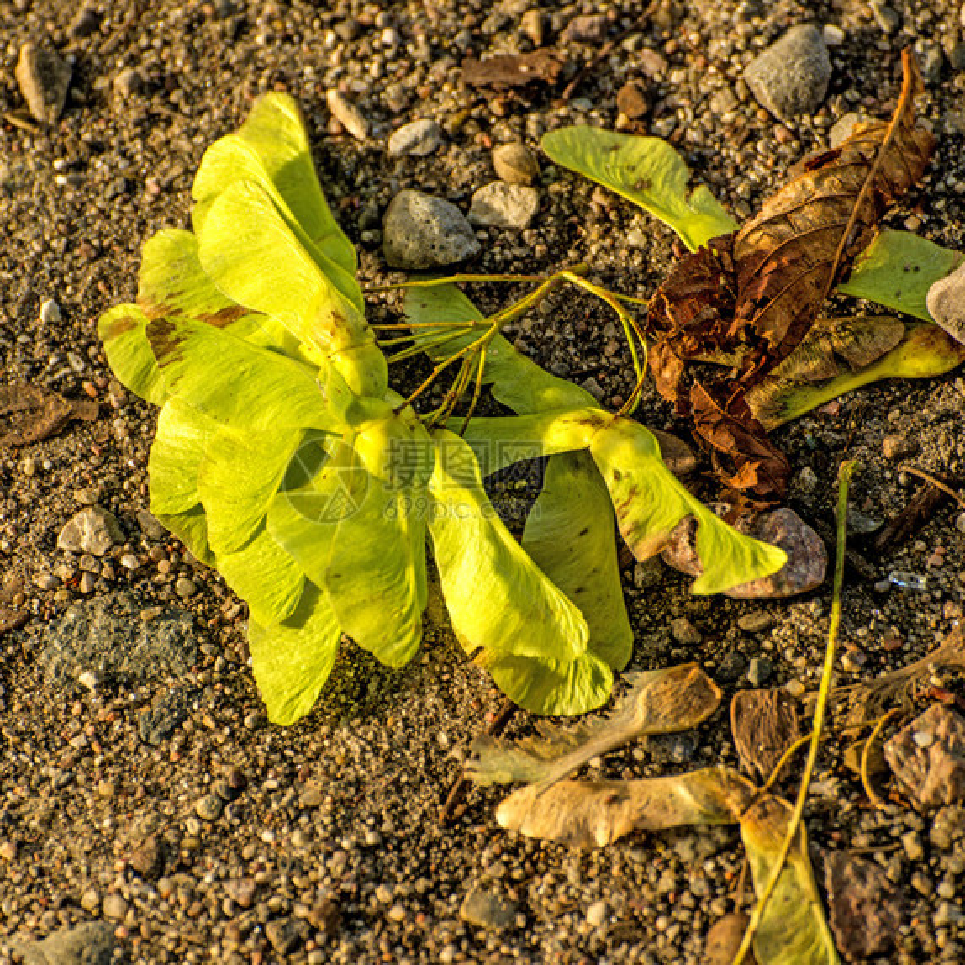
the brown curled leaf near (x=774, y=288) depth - 211 mm
